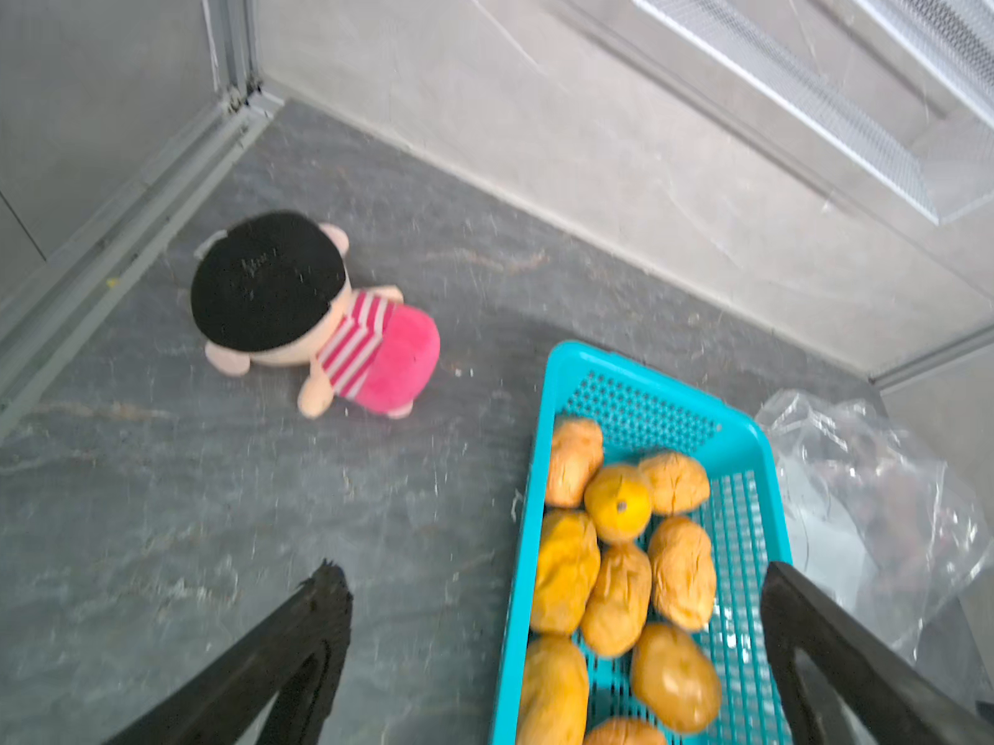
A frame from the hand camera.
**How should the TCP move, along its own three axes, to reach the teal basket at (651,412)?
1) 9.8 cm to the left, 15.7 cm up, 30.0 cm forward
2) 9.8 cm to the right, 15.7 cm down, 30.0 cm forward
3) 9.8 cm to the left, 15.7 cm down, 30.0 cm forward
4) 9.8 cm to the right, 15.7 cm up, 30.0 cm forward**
2

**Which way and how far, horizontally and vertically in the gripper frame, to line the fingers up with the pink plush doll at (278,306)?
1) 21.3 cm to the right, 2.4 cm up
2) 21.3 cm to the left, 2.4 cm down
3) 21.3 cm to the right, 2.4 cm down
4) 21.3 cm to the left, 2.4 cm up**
2

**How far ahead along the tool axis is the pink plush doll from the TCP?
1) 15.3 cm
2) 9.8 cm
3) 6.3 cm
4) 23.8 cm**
4

